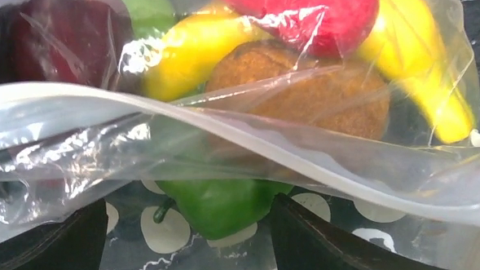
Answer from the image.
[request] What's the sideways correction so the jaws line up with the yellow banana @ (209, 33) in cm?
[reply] right: 1.3
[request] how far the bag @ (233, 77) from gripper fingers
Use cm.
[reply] 6.0
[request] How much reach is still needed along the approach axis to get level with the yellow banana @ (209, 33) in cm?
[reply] 1.5
